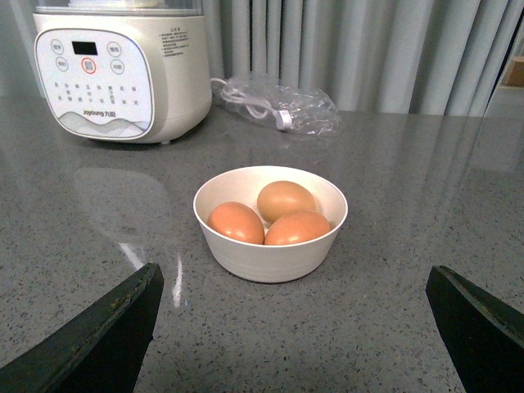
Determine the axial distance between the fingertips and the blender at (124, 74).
Approx. 13.1 inches.
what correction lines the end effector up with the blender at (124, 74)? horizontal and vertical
Left: 6.9 inches, up: 0.3 inches.
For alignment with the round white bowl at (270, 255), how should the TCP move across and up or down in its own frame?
Left: 0.1 inches, down: 2.6 inches.
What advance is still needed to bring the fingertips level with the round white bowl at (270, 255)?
Approx. 3.5 inches.
